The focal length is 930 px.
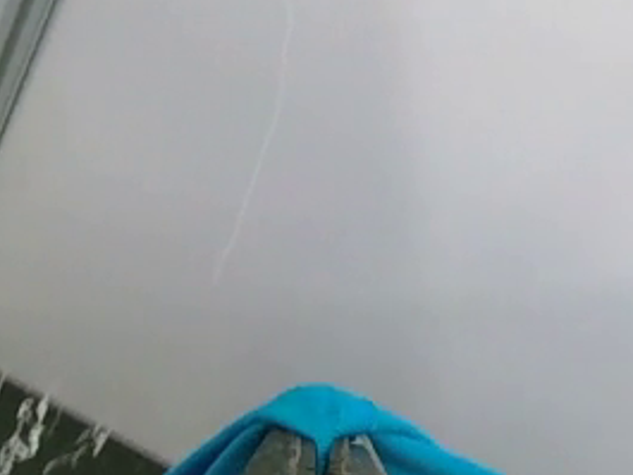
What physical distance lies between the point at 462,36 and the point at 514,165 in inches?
4.52

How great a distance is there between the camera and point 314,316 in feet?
2.846

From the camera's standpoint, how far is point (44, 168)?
0.851 metres

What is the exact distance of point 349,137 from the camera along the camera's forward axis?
2.594 feet

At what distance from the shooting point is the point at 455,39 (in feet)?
2.440

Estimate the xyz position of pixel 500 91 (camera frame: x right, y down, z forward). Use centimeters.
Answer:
(14.7, -11.5, 75.5)

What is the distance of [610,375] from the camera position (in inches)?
33.25

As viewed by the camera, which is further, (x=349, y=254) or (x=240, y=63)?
(x=349, y=254)

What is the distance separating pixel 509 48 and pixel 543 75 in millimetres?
34

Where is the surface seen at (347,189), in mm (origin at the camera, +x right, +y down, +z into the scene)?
(27, -40, 811)

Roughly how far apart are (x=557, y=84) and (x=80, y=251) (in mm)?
454

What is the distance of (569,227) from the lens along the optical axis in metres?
0.792

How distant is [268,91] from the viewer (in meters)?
0.785

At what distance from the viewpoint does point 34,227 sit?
0.877 meters

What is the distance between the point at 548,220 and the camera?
2.601 ft

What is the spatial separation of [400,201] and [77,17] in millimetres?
306

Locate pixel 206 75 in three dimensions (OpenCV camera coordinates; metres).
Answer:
(-0.090, -0.132, 0.789)

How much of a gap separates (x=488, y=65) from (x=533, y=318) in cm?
23.2

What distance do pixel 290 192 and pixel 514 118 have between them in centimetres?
20.0
